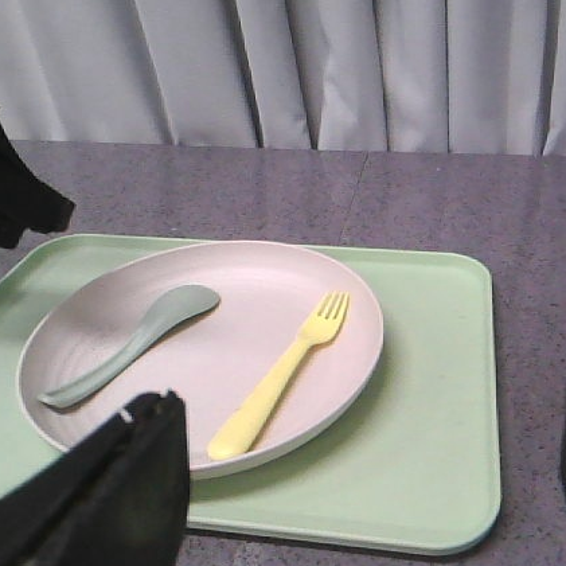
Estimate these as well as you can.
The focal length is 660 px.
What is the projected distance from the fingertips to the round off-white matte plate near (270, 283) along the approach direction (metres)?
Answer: I'd say 0.369m.
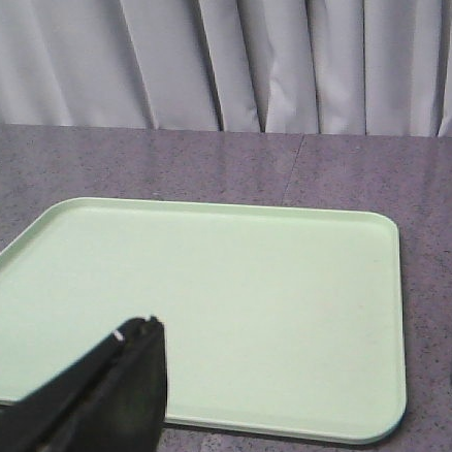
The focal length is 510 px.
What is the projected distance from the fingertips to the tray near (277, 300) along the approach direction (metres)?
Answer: I'd say 0.279m.
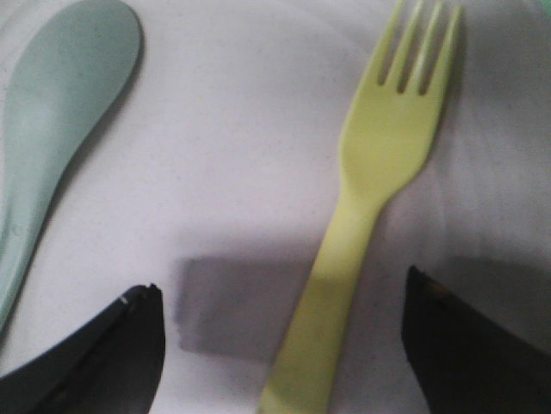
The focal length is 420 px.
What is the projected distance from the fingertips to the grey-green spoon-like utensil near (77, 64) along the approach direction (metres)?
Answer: I'd say 0.042m.
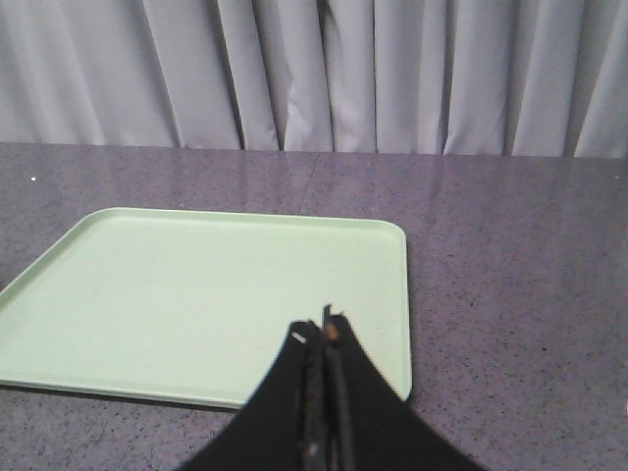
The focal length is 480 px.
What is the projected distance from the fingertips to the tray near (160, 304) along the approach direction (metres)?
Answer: I'd say 0.293m.
